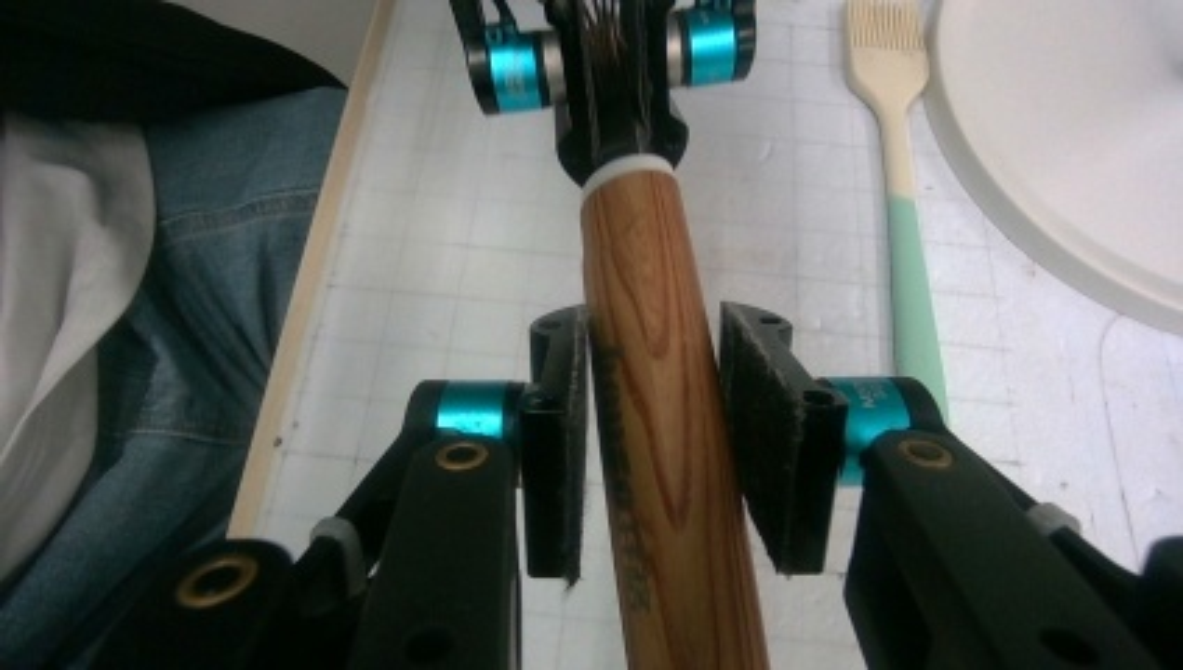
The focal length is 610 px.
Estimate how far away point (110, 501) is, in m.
0.245
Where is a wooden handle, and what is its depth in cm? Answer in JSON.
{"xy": [676, 509], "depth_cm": 7.7}
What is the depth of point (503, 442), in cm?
6.9
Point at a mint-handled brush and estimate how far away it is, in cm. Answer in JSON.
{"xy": [885, 40], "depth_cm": 24.5}
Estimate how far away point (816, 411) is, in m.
0.068
